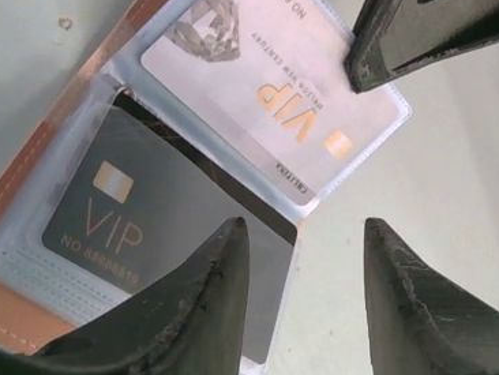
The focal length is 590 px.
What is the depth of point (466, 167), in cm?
34.2
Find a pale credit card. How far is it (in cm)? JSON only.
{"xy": [246, 57], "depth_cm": 19.5}
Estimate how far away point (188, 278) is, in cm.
10.1
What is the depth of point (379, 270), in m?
0.11
